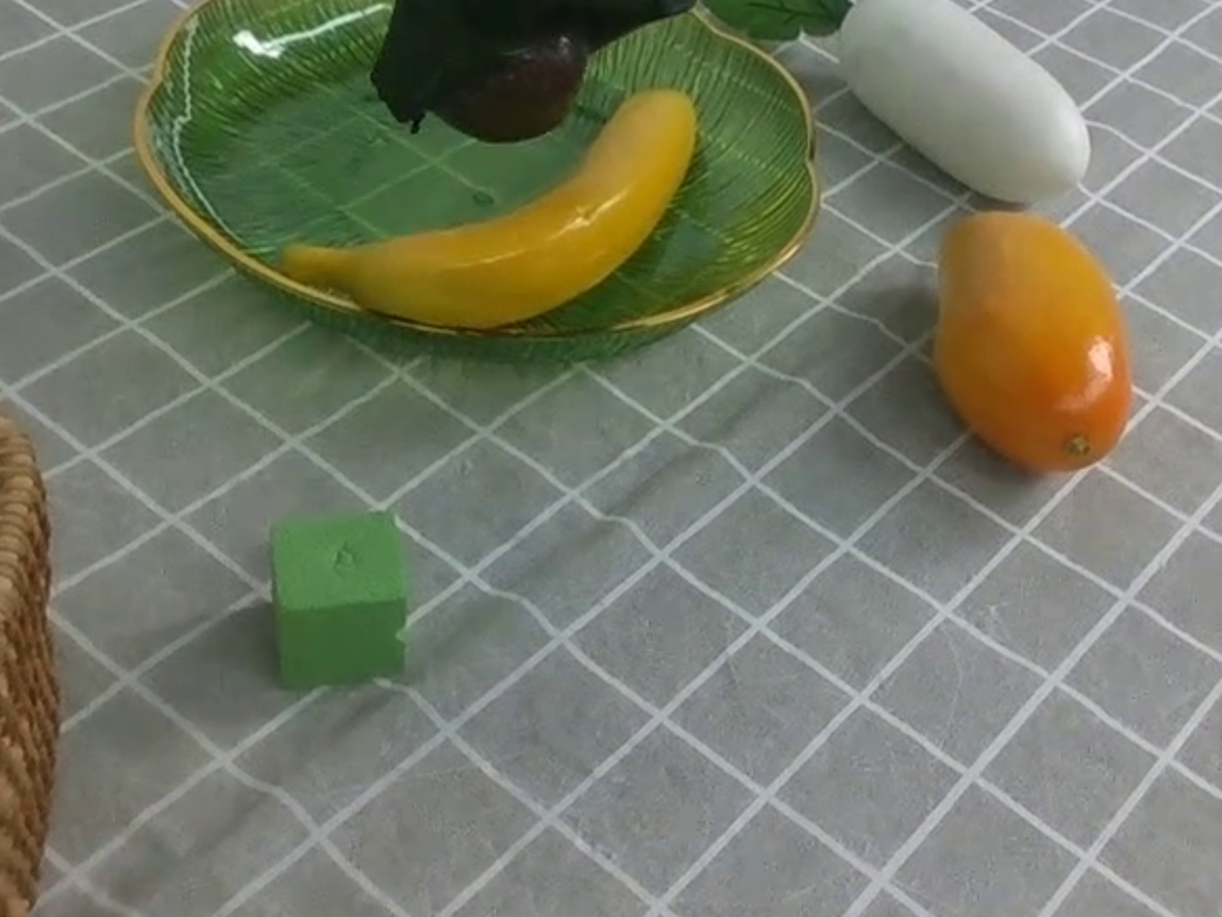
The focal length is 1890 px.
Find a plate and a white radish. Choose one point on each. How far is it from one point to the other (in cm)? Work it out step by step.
Plate: at (279, 158), depth ≈ 70.5 cm
White radish: at (976, 105), depth ≈ 74.7 cm
Gap in the image plane ≈ 26.8 cm
Depth gap = 74.7 - 70.5 = 4.2 cm
Straight-line distance = sqrt(gap in the image plane^2 + depth gap^2) = sqrt(26.8^2 + 4.2^2) = 27.1 cm
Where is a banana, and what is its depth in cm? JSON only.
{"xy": [484, 273], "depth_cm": 62.2}
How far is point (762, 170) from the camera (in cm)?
72.3
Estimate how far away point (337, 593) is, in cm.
52.0
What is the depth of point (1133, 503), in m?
0.646
